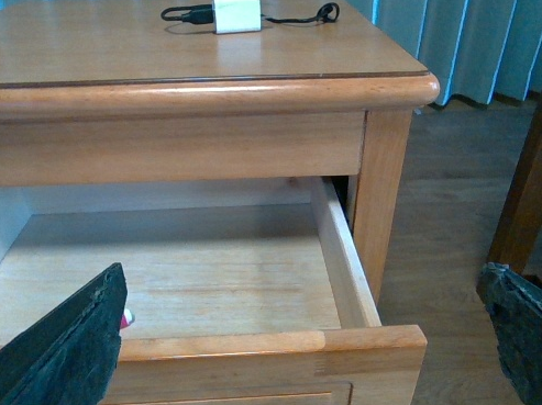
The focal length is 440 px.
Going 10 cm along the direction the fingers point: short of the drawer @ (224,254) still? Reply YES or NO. YES
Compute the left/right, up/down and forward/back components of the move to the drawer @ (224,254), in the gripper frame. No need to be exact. Move 5 cm left, 23 cm down and 28 cm forward.
